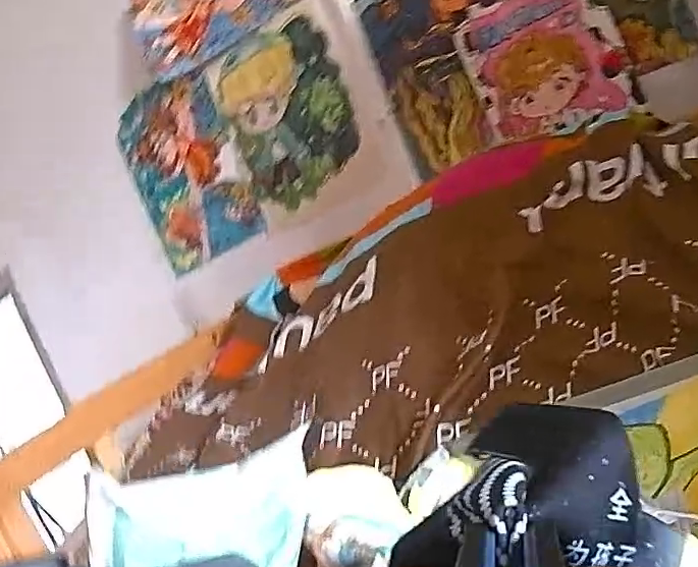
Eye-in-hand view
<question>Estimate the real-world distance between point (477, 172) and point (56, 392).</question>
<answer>Around 129cm.</answer>
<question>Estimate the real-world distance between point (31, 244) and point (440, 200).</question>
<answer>Around 117cm.</answer>
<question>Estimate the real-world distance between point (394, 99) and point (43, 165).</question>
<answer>Around 85cm.</answer>
